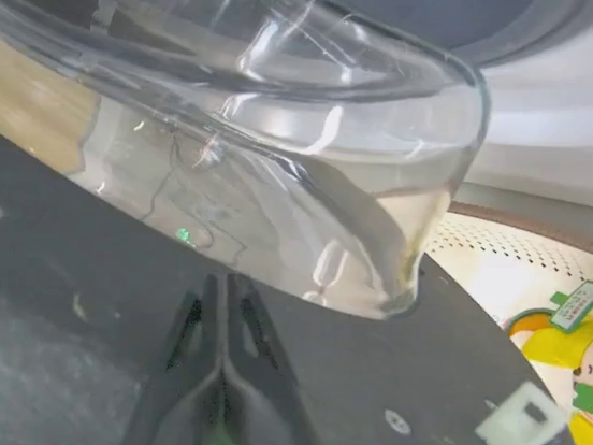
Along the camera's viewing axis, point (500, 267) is 24.8 in out.
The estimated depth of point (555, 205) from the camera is 21.6 in.
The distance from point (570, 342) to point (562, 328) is 0.5 in.
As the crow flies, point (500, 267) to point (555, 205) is 4.2 in.
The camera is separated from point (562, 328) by 18.8 in.
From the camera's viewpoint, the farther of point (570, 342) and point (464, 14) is point (570, 342).
